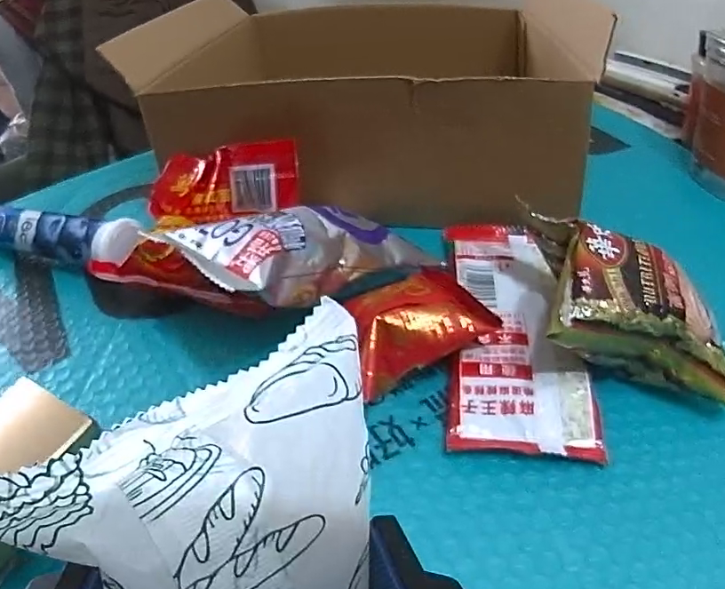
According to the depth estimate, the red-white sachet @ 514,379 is 196 mm from the camera.
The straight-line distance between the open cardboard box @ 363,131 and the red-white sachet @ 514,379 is 137 mm.
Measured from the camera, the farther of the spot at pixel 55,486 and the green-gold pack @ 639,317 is the green-gold pack @ 639,317.
